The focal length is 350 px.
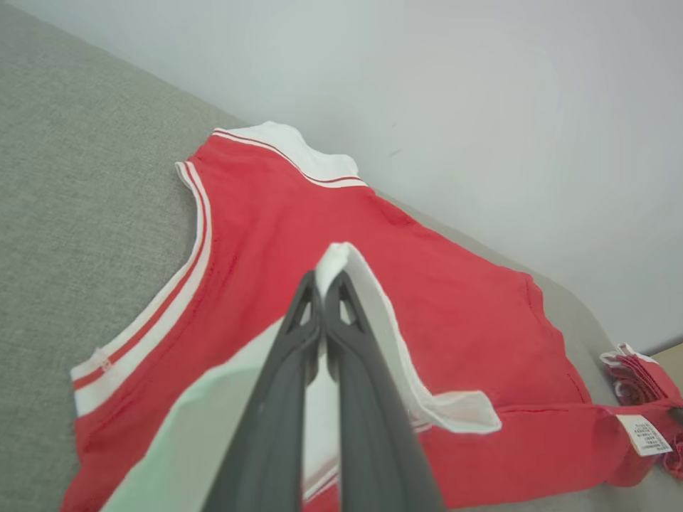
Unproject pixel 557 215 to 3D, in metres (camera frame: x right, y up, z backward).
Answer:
(0.423, 0.079, -0.696)

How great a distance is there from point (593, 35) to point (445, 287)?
420mm

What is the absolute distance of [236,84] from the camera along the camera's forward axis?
45.4cm

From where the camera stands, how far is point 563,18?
0.447 meters

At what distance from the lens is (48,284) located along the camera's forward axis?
0.139 meters

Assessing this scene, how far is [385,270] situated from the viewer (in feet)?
0.954

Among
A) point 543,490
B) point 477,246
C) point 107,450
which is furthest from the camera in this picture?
point 477,246

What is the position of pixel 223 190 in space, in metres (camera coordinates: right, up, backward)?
(-0.082, 0.045, -0.233)

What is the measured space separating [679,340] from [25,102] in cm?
173.0

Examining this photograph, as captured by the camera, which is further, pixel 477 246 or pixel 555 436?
pixel 477 246

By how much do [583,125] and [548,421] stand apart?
0.495m

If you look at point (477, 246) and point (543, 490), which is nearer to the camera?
point (543, 490)

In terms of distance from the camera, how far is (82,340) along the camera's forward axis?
5.32 inches

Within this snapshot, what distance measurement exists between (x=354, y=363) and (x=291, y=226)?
0.628ft

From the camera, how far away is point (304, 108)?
0.489 m

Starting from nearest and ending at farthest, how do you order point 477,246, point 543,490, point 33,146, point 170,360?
point 170,360
point 33,146
point 543,490
point 477,246

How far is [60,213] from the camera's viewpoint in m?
0.162

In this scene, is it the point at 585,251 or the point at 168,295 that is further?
the point at 585,251

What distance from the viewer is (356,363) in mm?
73

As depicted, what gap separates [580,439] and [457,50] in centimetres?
45.9

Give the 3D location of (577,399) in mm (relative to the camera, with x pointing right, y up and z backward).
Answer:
(241, -147, -352)

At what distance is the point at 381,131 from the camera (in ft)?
1.739

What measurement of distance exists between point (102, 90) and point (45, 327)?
7.76 inches
